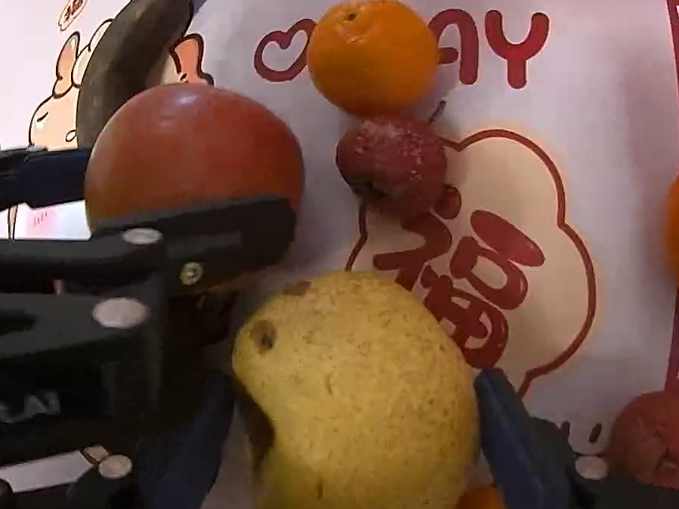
Scanning this photo from bottom to top, which of the yellow pear or the red apple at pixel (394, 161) do you reach last? The red apple
If the items were listed from top to bottom as they appear in the image, would the red apple come after the yellow pear? No
